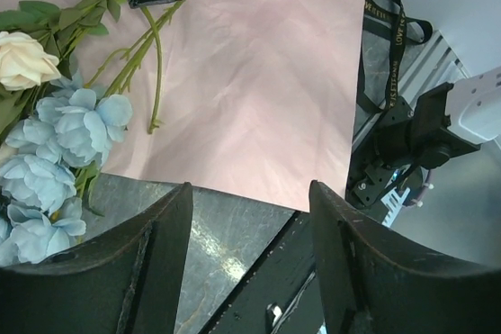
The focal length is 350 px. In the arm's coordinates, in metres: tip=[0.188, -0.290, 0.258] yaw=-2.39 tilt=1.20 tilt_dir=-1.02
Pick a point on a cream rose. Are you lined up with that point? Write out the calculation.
Cream rose: at (13, 59)
Where the gripper would land if lowered vertically: (144, 222)
Gap right in the picture ≈ -0.120 m
Gap up in the picture ≈ 0.109 m
Picture right, in the arm's axes = (cos(yaw), sin(yaw)) = (cos(-2.39), sin(-2.39)) = (-0.731, -0.683)
Picture up, in the arm's axes = (-sin(yaw), cos(yaw)) = (0.683, -0.731)
Move = gap right × picture right + gap up × picture up = -0.120 × (-0.731, -0.683) + 0.109 × (0.683, -0.731) = (0.162, 0.002) m
New position = tip + move = (0.188, -0.290) + (0.162, 0.002) = (0.350, -0.288) m
Distance to move = √(0.162² + 0.002²) = 0.162 m
Lined up (within 0.02 m)? 0.162 ≥ 0.02, so no
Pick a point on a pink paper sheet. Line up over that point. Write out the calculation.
Pink paper sheet: at (262, 50)
Where the gripper would land if lowered vertically: (144, 222)
Gap right in the picture ≈ 0.130 m
Gap up in the picture ≈ 0.223 m
Picture right, in the arm's axes = (cos(yaw), sin(yaw)) = (cos(-2.39), sin(-2.39)) = (-0.731, -0.683)
Picture up, in the arm's axes = (-sin(yaw), cos(yaw)) = (0.683, -0.731)
Move = gap right × picture right + gap up × picture up = 0.130 × (-0.731, -0.683) + 0.223 × (0.683, -0.731) = (0.057, -0.252) m
New position = tip + move = (0.188, -0.290) + (0.057, -0.252) = (0.245, -0.542) m
Distance to move = √(0.057² + (-0.252)²) = 0.258 m
Lined up already (within 0.02 m)? 0.258 ≥ 0.02, so no
